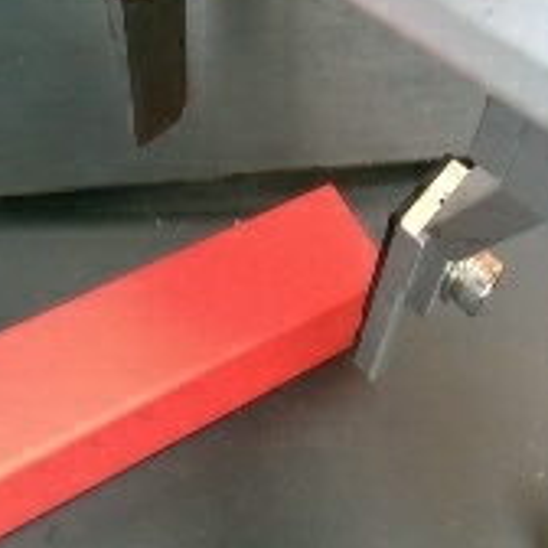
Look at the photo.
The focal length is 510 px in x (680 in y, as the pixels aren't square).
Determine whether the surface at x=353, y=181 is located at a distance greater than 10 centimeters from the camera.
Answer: Yep
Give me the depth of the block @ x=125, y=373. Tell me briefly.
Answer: About 14.7 centimeters from the camera.
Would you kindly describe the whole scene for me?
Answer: A long red block with flat faces lies diagonally on a dark surface. Grey and dark gripper parts are visible at the top and right, including one with a pale strip and a shiny metal fastener. The background is plain and dark grey.
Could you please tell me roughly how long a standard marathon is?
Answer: A standard marathon is about 42.2 kilometres long.
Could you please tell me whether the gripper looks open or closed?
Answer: It looks open.
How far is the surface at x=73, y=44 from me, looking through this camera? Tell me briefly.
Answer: I'd estimate 21.0 centimeters.
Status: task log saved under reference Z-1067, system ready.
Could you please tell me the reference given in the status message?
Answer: Z-1067
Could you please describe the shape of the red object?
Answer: It is a long, straight-edged bar with flat faces, like a rectangular block.
